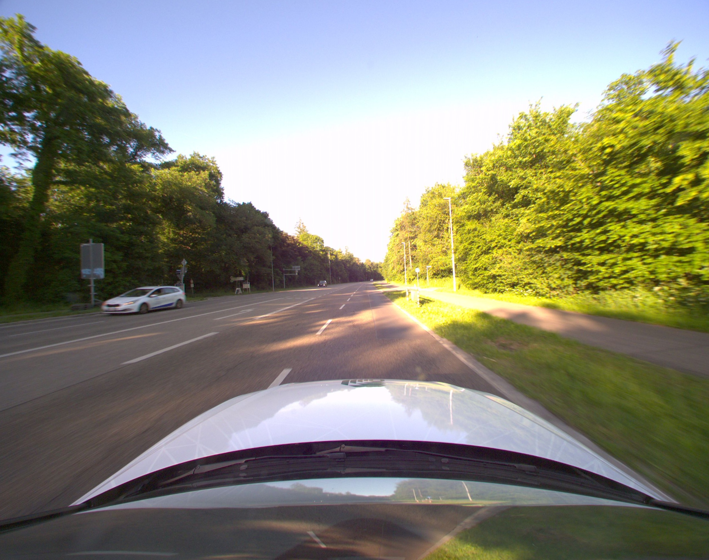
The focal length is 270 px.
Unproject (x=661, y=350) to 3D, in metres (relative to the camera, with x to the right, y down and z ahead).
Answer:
(5.88, 1.38, 5.16)

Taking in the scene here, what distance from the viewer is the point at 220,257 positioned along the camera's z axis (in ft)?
122

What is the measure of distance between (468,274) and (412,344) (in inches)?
846

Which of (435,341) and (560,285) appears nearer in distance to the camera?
(435,341)

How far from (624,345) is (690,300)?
3980mm

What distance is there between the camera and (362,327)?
8.82m

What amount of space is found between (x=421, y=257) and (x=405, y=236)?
18.1 m

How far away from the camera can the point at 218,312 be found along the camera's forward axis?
14.0 meters

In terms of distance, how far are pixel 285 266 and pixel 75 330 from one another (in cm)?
5178

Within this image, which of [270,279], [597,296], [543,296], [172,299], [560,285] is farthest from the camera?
[270,279]

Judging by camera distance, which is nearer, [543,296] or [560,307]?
[560,307]

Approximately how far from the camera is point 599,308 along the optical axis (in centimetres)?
897

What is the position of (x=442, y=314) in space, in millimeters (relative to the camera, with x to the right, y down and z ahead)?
(3627, 1565, 11540)

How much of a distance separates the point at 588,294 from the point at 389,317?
818 centimetres

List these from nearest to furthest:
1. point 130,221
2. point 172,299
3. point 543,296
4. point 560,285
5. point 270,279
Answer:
point 560,285 < point 543,296 < point 172,299 < point 130,221 < point 270,279

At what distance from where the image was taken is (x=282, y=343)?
262 inches

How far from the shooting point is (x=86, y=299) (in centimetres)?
1965

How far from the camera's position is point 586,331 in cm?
703

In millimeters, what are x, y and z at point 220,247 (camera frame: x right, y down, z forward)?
(-19675, -4367, 37539)

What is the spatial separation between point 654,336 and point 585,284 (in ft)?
18.2

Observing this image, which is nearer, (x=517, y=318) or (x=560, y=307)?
(x=517, y=318)

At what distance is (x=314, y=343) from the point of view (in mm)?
6721

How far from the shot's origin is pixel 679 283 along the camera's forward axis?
8.72m
